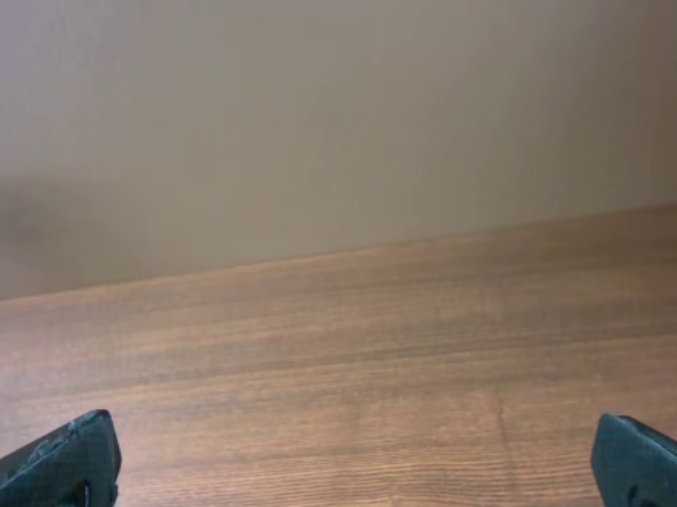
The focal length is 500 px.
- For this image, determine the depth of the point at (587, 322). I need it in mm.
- 410 millimetres.
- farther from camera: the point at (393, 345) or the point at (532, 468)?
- That's the point at (393, 345).
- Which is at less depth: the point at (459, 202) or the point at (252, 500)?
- The point at (252, 500) is closest.
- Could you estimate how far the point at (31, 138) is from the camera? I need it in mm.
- The camera is 589 millimetres from the point at (31, 138).
